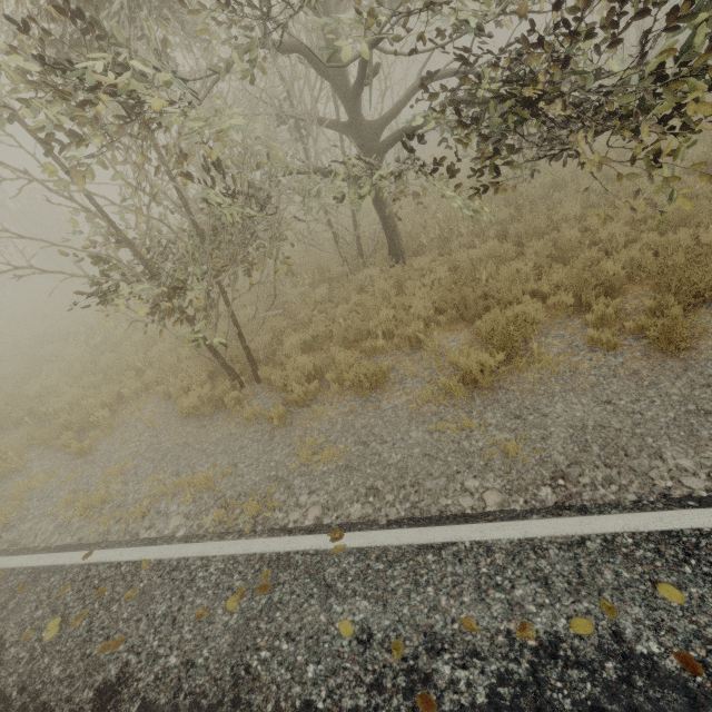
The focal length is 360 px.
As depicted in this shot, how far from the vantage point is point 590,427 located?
4.01 m

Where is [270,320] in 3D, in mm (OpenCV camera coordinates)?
(-1916, -789, 8016)

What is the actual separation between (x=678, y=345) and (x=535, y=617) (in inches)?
156

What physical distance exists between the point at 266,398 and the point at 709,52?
6.60 m

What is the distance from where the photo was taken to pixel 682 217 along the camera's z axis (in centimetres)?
647

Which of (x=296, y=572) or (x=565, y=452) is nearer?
(x=296, y=572)

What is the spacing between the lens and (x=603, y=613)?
102 inches

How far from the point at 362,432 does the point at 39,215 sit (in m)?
28.4

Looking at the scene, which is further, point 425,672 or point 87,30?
point 87,30

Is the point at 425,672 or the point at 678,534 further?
the point at 678,534

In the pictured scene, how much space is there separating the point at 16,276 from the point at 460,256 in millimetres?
7966

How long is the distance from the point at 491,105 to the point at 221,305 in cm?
868

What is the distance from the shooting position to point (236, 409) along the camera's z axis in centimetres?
636

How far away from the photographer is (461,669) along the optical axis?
256cm

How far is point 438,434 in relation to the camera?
4586 millimetres

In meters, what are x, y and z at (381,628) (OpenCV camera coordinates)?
(0.21, 2.23, 2.92)

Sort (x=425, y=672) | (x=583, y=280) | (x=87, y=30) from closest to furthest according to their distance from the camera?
(x=425, y=672)
(x=87, y=30)
(x=583, y=280)

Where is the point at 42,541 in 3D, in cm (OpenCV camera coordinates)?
(-455, 269, 517)

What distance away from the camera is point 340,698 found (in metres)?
2.63

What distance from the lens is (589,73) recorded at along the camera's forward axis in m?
3.56

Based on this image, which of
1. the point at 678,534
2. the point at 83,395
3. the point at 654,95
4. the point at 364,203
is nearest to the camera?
the point at 678,534

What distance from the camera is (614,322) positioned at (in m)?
5.18

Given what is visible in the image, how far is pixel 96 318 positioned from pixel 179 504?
1137 cm
